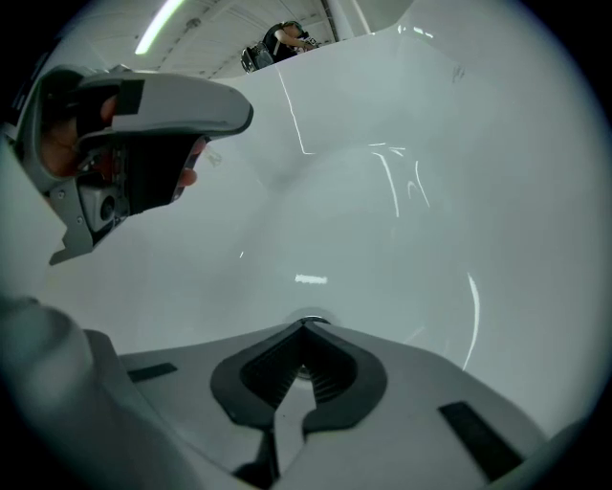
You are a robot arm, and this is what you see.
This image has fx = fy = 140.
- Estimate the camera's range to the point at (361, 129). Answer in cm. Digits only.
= 46.2
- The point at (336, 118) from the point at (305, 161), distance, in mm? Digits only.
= 252
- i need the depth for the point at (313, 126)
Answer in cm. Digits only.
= 50.4
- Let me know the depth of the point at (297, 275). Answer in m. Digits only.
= 0.327
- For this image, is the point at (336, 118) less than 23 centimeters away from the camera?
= no
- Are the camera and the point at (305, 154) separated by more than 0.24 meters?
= yes
